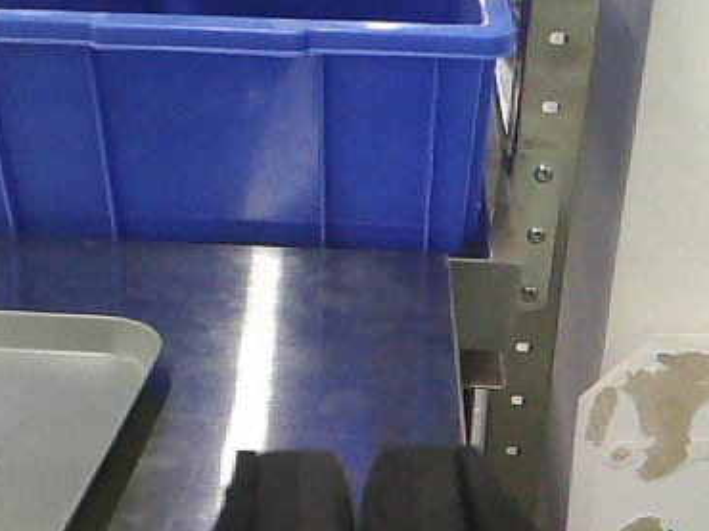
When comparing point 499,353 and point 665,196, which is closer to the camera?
point 499,353

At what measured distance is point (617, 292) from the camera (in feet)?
2.793

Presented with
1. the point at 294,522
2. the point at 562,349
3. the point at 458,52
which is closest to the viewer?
the point at 294,522

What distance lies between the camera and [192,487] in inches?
14.44

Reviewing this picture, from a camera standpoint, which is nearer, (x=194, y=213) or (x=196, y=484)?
(x=196, y=484)

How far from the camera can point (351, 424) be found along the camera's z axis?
0.410m

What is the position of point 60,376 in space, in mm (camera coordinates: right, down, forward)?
(-133, 50, 431)

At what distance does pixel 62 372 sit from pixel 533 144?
410mm

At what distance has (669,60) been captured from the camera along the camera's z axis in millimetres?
778

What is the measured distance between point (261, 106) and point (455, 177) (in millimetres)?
128

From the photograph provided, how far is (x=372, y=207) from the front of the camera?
600mm

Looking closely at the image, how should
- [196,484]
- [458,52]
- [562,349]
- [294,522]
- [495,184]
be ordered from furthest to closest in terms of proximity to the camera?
[562,349]
[495,184]
[458,52]
[196,484]
[294,522]

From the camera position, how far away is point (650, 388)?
0.843 metres

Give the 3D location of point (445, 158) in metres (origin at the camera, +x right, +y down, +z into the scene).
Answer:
(0.056, -0.066, 0.585)

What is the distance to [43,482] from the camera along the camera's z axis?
36.1cm

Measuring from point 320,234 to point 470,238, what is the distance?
102 mm

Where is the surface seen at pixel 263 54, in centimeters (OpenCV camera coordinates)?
(-5.2, -12.0, 54.1)

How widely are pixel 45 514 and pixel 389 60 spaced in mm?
322

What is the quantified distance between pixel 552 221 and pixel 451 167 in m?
0.159

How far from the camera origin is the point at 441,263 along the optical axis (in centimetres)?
57.5

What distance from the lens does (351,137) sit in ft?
1.888

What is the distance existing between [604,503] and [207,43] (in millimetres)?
577

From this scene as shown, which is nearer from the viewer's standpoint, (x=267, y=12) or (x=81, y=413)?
(x=81, y=413)
